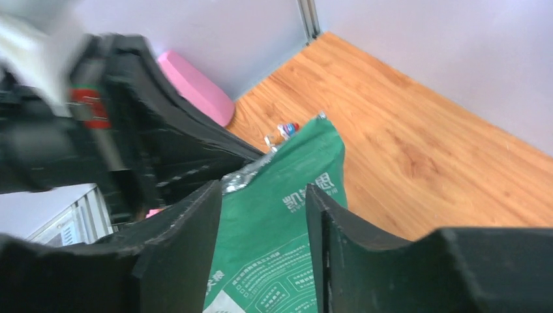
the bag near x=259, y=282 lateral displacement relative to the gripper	left by 0.6 cm
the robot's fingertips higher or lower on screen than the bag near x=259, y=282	higher
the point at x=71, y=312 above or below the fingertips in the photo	below
